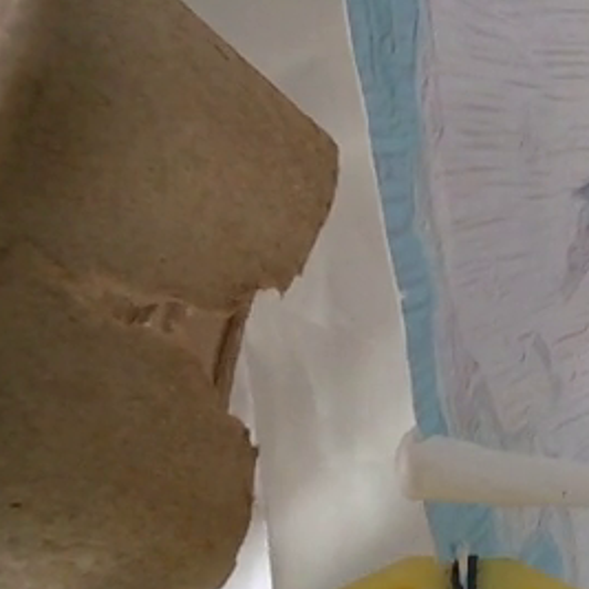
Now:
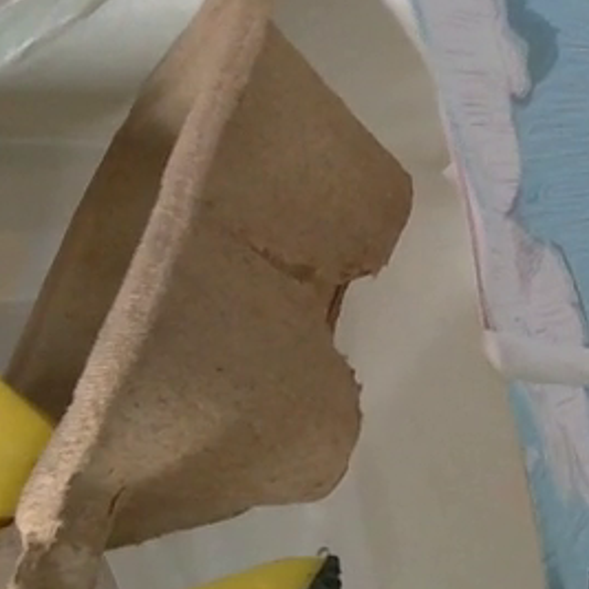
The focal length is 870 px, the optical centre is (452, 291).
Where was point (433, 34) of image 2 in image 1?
moved
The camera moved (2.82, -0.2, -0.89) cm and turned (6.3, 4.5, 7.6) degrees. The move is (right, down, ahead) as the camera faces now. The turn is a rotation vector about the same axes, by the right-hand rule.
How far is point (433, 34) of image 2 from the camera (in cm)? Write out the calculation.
Match in image 1: it moved, so can't triangulate
Depth ≈ 11.8 cm
